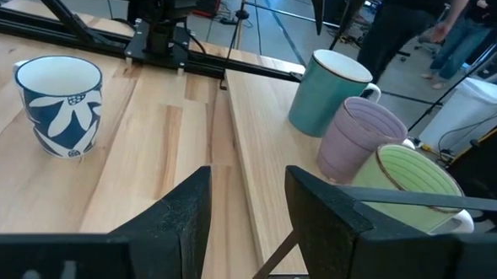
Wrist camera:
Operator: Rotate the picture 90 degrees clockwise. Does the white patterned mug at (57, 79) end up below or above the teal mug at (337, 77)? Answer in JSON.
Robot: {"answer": "above"}
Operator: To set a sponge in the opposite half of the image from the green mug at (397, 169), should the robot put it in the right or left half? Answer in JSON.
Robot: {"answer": "left"}
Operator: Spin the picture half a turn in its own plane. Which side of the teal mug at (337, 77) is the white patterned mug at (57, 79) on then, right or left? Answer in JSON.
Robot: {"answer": "right"}
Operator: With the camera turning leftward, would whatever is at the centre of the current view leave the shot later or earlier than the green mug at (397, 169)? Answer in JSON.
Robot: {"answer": "later"}
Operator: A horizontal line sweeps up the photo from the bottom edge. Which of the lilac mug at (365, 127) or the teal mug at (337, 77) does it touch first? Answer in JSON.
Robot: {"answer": "the lilac mug"}
